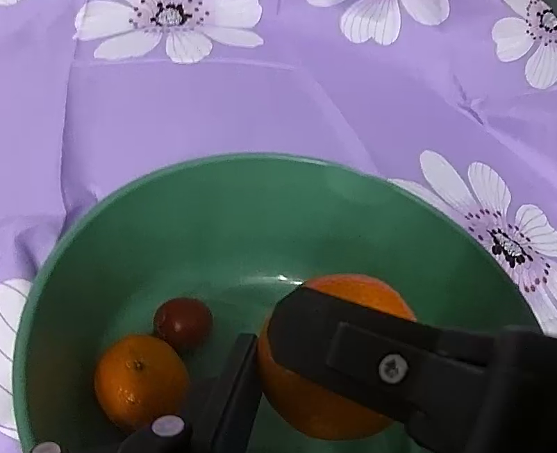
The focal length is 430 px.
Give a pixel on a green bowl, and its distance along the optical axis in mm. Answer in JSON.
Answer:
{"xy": [80, 285], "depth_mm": 153}

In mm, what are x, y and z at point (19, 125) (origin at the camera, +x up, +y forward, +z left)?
(76, 277, 200)

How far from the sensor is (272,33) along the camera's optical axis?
50.2 centimetres

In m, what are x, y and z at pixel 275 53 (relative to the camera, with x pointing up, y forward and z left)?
(0.195, 0.455, 0.008)

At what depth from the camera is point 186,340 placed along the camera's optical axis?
19.0 centimetres

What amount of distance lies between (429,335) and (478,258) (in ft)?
0.437

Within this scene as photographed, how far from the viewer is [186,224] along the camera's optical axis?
0.647 ft

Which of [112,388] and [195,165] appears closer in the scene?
[112,388]

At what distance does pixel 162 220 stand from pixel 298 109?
0.232 m

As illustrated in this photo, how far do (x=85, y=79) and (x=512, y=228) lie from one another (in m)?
0.415

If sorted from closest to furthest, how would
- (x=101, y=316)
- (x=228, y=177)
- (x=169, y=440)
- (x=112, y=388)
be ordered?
1. (x=169, y=440)
2. (x=112, y=388)
3. (x=101, y=316)
4. (x=228, y=177)

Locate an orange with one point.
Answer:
(331, 389)

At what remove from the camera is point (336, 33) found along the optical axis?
0.543m

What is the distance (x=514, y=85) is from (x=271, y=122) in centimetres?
39.2

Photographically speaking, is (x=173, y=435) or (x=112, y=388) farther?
(x=112, y=388)

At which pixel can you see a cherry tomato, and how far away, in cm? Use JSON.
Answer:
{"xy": [183, 322], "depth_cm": 19.1}

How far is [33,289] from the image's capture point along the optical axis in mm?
127

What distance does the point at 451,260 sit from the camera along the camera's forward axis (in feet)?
0.639

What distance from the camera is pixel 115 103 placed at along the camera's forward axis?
1.055 feet

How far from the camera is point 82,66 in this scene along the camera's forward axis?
0.352m
